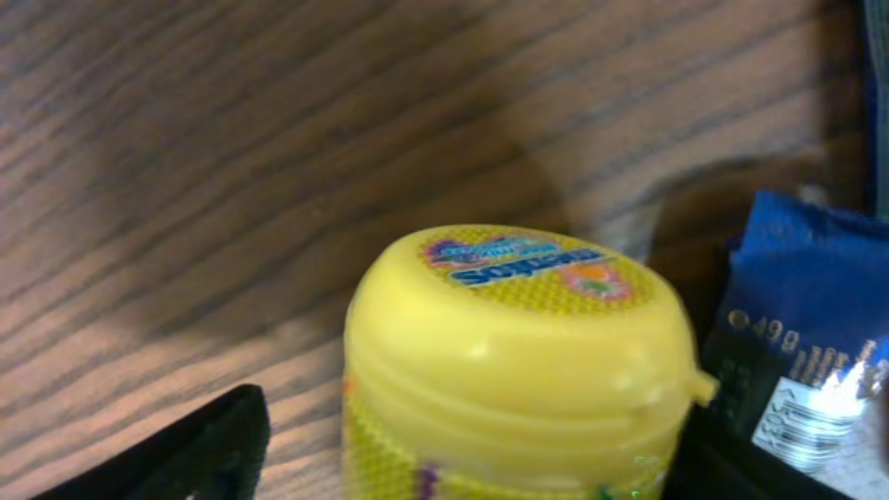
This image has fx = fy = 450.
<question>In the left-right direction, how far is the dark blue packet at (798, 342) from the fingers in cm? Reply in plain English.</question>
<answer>About 6.4 cm right.</answer>
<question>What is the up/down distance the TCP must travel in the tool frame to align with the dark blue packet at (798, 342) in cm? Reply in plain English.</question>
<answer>Moving 2.2 cm up aligns it.</answer>
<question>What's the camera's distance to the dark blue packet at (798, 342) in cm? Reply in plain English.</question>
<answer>8.1 cm from the camera.</answer>
